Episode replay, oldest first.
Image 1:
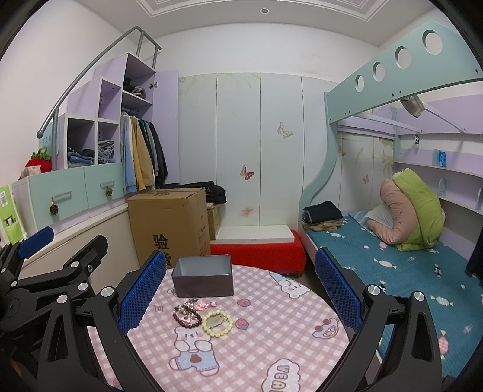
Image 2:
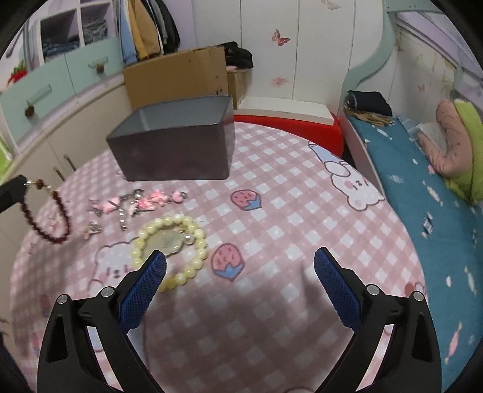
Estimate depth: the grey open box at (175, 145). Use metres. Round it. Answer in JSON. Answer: {"answer_m": 0.18}
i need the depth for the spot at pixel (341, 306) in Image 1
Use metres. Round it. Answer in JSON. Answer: {"answer_m": 0.07}
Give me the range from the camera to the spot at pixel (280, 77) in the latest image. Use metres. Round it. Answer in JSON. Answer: {"answer_m": 1.15}
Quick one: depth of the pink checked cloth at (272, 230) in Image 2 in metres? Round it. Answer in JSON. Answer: {"answer_m": 0.16}
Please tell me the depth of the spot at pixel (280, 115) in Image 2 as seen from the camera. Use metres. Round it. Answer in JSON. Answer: {"answer_m": 1.10}
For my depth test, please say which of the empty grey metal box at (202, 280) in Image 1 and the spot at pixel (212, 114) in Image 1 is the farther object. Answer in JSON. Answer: {"answer": "spot at pixel (212, 114) in Image 1"}
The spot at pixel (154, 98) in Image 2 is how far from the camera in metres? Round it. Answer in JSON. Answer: {"answer_m": 0.74}
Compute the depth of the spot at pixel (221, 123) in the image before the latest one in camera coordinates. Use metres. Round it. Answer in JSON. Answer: {"answer_m": 1.59}
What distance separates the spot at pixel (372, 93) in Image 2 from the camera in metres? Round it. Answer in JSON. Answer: {"answer_m": 0.89}
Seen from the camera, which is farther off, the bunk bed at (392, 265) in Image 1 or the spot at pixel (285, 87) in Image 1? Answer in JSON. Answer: {"answer": "spot at pixel (285, 87) in Image 1"}
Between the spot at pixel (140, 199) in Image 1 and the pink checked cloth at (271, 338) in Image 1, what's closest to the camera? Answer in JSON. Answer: {"answer": "pink checked cloth at (271, 338) in Image 1"}
